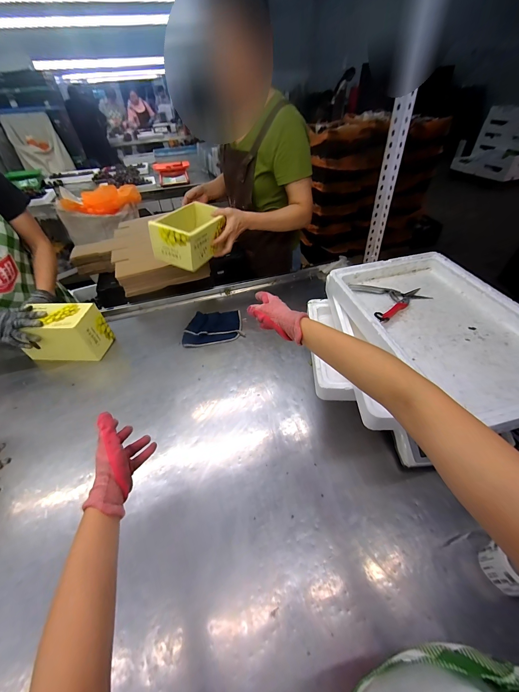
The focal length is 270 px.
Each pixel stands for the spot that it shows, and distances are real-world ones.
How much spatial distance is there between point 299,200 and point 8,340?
3.234 ft

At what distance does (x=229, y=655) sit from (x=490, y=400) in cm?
53.9

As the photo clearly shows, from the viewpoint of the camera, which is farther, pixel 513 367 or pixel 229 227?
pixel 229 227

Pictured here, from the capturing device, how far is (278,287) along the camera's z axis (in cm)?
106.3

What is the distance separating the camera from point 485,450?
0.728 ft

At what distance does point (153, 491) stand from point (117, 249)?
93.2cm

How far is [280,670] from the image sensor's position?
0.370m

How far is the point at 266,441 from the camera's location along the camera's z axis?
0.603m

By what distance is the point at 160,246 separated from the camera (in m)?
0.779

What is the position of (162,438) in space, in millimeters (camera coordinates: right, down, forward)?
(-227, 217, 625)

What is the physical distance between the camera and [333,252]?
2.599 m

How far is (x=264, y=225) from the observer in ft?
2.876

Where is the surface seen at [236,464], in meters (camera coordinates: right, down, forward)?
(-0.050, 0.254, 0.573)

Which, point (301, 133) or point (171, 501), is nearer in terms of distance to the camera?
point (171, 501)

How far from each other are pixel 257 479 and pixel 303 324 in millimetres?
347

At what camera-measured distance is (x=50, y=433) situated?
0.655 metres

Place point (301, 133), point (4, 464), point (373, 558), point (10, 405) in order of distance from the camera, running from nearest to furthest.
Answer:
point (373, 558) < point (4, 464) < point (10, 405) < point (301, 133)

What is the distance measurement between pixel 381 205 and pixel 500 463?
826mm

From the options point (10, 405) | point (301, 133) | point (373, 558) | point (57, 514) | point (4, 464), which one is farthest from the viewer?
point (301, 133)

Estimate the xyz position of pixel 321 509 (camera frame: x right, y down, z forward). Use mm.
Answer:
(117, 308, 502)

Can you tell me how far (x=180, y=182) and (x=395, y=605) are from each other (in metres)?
2.699

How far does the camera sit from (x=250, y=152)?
2.983 ft

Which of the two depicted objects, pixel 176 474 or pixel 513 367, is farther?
pixel 176 474
